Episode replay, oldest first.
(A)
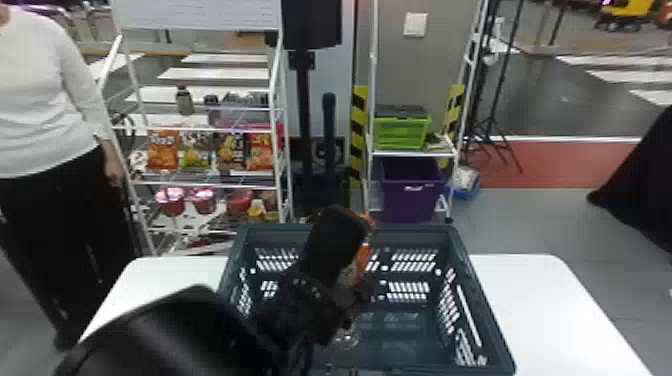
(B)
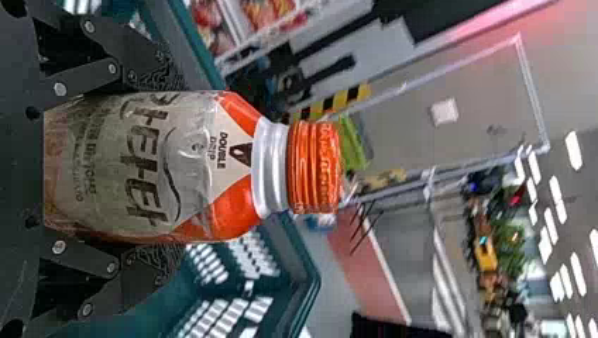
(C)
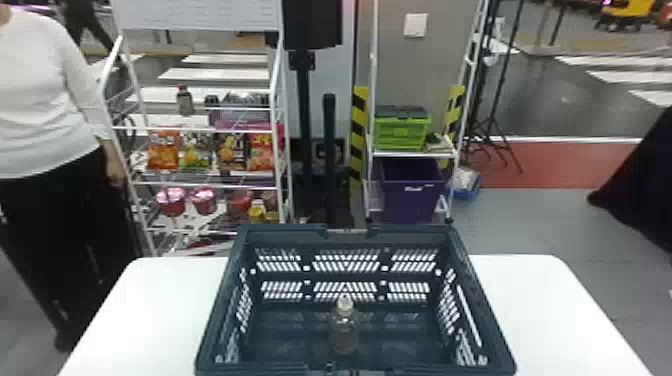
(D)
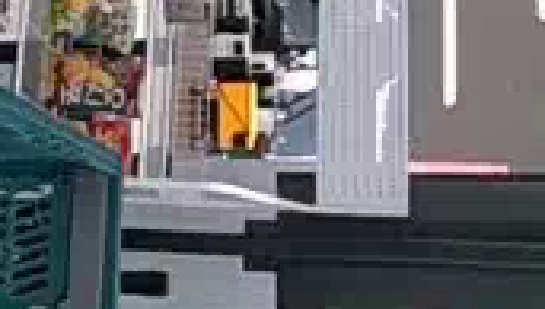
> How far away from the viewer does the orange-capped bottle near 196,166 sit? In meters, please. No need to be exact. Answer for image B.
About 0.1 metres.
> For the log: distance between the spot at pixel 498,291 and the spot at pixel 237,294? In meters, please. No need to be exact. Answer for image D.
Approximately 0.9 metres.
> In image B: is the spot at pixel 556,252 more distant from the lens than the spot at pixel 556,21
Yes
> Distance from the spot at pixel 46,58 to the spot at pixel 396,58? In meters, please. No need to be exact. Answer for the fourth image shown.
Approximately 0.8 metres.
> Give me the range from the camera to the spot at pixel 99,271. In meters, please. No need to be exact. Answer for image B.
About 0.1 metres.
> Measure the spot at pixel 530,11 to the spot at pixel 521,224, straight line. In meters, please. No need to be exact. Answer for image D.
Around 3.3 metres, point to point.
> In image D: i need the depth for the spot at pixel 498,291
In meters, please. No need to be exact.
Close to 1.6 metres.
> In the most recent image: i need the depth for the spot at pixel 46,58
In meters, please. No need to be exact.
I'd estimate 1.5 metres.
